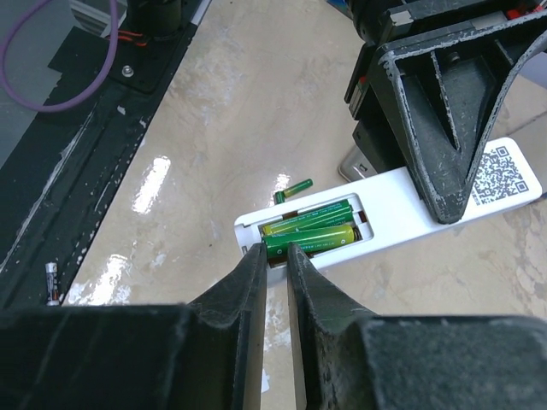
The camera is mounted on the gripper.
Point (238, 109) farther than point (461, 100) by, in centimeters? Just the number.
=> 28.4
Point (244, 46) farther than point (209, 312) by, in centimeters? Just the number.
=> 40.1
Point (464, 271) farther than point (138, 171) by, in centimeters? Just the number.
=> 9.1
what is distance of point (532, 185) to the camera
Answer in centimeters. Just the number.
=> 16.0
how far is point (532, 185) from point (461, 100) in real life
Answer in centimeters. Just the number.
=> 5.3
